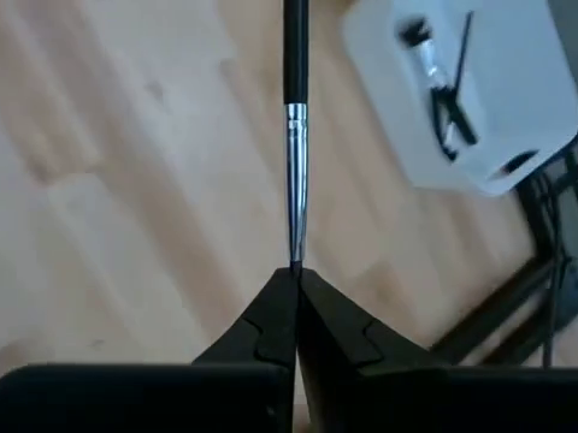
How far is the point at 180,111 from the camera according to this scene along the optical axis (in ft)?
0.947

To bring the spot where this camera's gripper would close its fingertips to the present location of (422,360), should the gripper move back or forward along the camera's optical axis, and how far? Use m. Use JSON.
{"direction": "back", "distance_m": 0.049}

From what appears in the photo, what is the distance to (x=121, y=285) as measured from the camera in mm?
272

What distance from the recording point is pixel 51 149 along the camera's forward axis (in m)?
0.252

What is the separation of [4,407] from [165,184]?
0.861 feet

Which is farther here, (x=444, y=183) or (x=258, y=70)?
(x=444, y=183)

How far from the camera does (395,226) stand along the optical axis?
0.376 metres

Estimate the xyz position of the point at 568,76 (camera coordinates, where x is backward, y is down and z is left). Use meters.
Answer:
(-0.343, -0.117, -0.233)

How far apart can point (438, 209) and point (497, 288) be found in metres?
0.120

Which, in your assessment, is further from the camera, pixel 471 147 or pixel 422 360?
pixel 471 147

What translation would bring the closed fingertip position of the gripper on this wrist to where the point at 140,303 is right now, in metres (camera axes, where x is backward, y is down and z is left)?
(-0.168, 0.045, 0.111)

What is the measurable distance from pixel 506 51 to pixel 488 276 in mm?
223

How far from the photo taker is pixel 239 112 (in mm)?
308

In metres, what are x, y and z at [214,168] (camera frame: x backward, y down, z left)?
(-0.301, -0.037, 0.058)

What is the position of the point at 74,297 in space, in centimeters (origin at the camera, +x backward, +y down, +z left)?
(-25.9, 5.6, 14.9)

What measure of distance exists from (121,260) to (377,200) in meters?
0.227

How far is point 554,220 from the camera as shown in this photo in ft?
1.497

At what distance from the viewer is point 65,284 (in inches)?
10.11

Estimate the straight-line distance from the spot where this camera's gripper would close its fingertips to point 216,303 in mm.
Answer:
208

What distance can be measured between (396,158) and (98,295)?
0.279m

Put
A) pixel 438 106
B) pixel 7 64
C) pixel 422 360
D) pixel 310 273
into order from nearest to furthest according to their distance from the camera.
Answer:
pixel 422 360 < pixel 310 273 < pixel 7 64 < pixel 438 106

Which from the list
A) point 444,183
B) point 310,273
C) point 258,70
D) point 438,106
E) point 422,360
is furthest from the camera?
point 438,106

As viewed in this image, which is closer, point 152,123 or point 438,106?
point 152,123

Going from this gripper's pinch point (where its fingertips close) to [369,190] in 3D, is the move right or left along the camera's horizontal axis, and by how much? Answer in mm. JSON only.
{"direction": "right", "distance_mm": 70}

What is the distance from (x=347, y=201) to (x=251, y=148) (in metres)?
0.100

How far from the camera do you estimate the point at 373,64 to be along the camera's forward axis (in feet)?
1.088

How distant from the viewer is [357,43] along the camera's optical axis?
335mm
